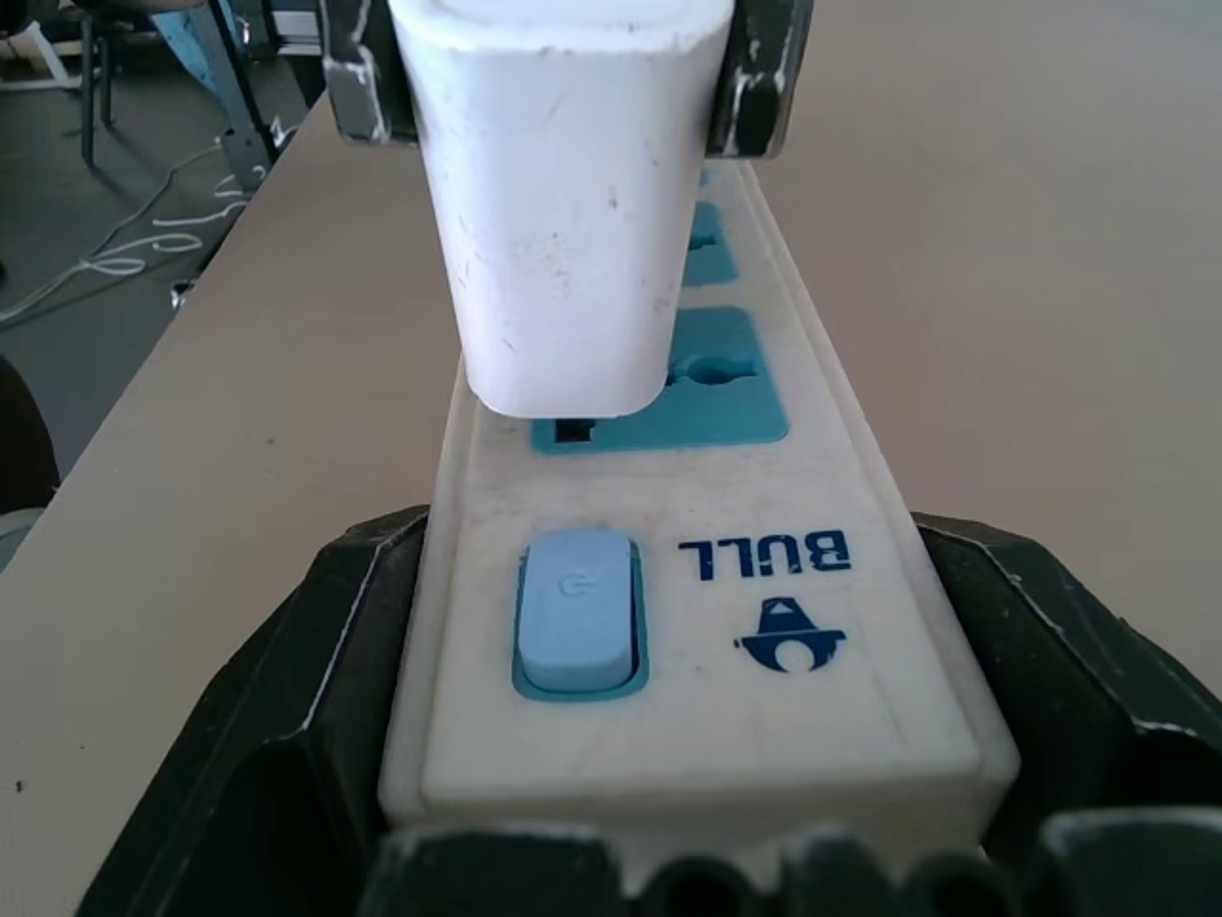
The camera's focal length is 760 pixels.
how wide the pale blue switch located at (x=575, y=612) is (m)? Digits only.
0.011

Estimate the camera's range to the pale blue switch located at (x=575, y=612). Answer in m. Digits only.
0.075

